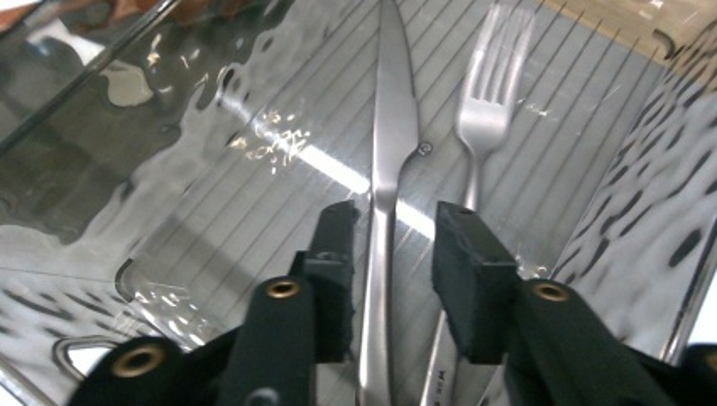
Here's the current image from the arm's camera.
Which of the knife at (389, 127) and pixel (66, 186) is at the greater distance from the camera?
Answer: The knife at (389, 127) is deeper.
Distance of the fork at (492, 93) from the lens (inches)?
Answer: Depth: 7.0 in.
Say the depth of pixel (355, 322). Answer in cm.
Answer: The camera is 14.9 cm from pixel (355, 322).
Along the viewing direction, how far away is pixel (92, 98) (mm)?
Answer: I'd estimate 99 mm.
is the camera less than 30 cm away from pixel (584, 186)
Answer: Yes
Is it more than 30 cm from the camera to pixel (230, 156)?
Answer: No
